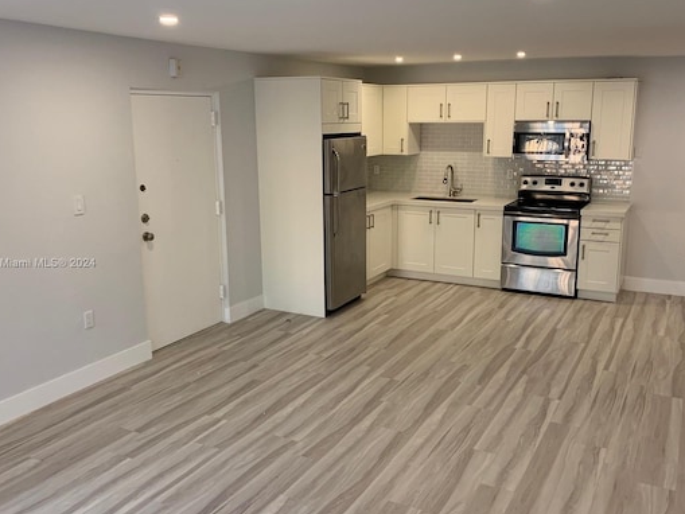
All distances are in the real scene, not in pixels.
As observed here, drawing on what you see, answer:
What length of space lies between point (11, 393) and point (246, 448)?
160 centimetres

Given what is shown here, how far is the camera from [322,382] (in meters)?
4.38

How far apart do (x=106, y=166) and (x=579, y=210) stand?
448 cm

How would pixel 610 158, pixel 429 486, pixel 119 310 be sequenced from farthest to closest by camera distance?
pixel 610 158 → pixel 119 310 → pixel 429 486

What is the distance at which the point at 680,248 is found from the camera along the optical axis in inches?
249

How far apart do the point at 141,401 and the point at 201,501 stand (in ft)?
4.25

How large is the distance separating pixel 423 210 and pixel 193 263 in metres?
2.83

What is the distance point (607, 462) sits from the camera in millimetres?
3302

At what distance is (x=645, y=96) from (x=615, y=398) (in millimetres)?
3644

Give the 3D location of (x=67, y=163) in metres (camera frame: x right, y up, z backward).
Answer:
(-1.83, 0.62, -4.08)

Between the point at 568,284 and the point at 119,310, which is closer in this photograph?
the point at 119,310

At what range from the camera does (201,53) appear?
5.05 meters

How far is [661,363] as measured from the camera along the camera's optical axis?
4640 millimetres

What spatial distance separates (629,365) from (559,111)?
293 cm

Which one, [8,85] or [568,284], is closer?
[8,85]

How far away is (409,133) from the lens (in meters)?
7.24

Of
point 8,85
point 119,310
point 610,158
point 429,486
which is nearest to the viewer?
point 429,486

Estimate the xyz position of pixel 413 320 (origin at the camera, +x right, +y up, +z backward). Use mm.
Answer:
(677, -606, -5736)

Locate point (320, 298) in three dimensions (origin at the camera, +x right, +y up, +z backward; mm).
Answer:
(-205, -393, -5802)

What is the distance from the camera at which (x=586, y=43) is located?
4784 mm

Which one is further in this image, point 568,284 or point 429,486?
point 568,284

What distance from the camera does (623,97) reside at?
6071 mm

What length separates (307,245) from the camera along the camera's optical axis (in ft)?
18.9
